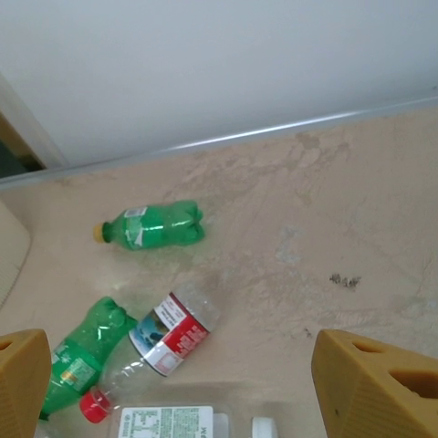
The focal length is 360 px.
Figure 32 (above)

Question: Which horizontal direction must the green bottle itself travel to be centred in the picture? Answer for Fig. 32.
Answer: right

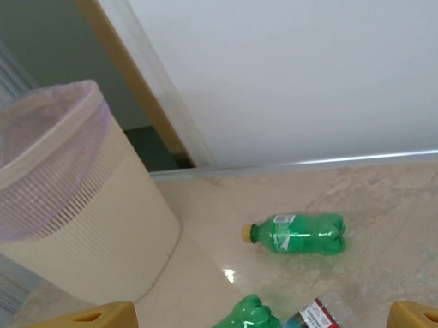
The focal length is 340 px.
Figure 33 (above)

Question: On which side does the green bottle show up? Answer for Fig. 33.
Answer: right

